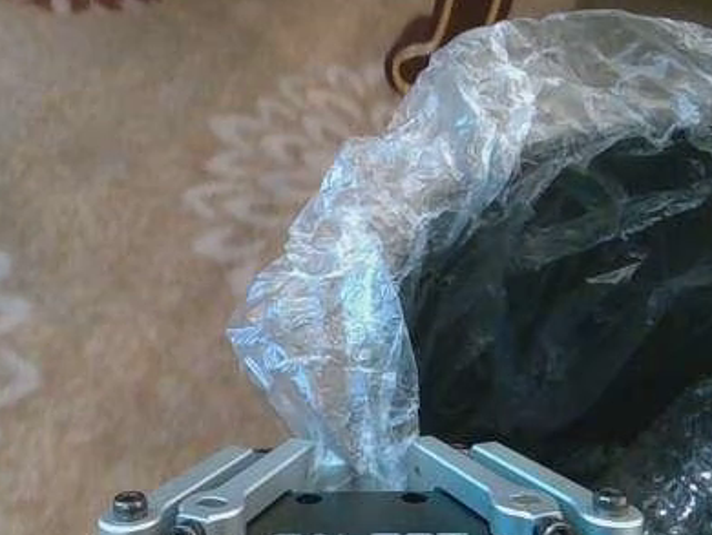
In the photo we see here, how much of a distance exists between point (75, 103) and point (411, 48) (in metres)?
0.323

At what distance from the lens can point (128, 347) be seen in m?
0.485

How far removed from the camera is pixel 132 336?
0.491 meters

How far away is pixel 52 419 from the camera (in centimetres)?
44.0

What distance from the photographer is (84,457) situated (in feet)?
1.410

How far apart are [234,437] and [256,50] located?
1.440ft

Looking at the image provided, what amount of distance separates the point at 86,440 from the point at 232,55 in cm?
43.7

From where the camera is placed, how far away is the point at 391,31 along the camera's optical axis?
82.1cm

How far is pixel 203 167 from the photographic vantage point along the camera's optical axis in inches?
24.18

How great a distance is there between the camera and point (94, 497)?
416mm

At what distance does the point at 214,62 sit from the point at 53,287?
314mm

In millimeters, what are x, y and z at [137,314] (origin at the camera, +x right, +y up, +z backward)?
(-154, -34, -503)

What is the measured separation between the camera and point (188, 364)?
0.488m

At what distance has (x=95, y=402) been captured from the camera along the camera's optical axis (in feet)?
1.490

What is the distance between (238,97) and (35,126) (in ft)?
0.616

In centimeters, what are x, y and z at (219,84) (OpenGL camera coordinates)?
(-13.1, 17.7, -69.2)

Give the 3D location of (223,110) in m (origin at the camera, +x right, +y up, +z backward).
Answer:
(-0.123, 0.147, -0.669)
